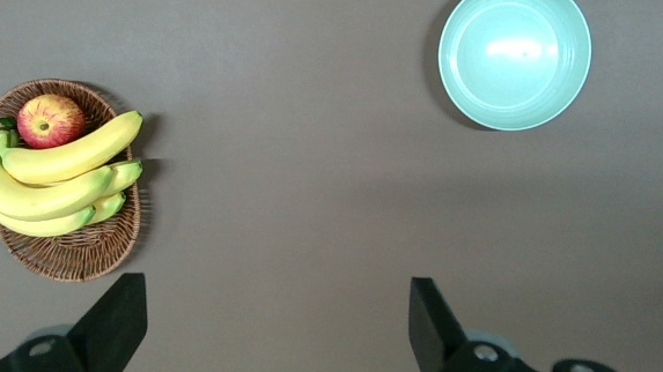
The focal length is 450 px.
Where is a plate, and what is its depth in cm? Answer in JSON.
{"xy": [515, 42], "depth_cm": 59.5}
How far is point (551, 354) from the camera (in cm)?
64.7
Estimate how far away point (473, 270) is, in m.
0.635
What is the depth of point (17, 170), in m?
0.538
